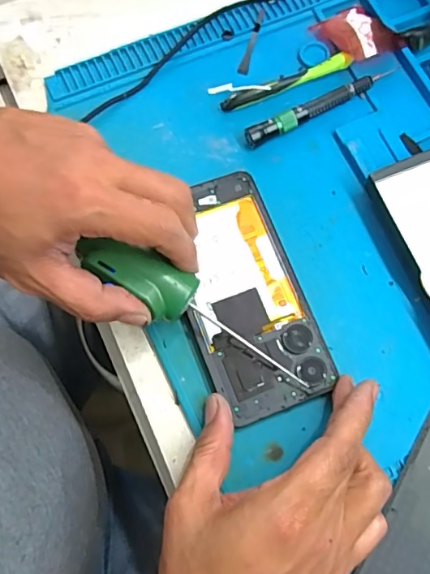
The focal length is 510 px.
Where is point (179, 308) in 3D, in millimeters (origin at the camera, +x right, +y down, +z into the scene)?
(-20, 14, 307)

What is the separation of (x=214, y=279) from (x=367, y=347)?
11.2 cm

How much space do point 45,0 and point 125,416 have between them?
0.52 meters

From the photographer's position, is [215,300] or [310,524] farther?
[215,300]

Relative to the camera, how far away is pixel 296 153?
37.9 cm

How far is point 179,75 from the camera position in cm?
40.4

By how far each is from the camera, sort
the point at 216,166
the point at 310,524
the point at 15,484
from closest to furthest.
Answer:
the point at 310,524 < the point at 15,484 < the point at 216,166

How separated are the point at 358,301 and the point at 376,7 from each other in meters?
0.25

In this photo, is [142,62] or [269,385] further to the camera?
[142,62]

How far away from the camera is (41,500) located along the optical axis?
1.000 feet

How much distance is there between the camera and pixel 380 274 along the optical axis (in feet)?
1.14

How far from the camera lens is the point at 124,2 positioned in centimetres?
42.8

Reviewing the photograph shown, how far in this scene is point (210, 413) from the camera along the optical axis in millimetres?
308

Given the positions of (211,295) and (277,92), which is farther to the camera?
(277,92)

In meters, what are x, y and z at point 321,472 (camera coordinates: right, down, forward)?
(0.055, 0.094, 0.250)

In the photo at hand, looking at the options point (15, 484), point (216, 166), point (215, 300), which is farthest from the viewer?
point (216, 166)

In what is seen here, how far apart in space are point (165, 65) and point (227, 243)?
0.519ft

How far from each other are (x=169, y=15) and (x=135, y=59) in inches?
1.78

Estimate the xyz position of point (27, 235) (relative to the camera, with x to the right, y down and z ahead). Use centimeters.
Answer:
(-8.7, -2.4, 25.1)

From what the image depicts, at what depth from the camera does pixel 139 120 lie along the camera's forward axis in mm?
392

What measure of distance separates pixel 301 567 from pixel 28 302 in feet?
1.27

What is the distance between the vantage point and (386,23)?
0.41 m

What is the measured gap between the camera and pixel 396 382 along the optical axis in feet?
1.06
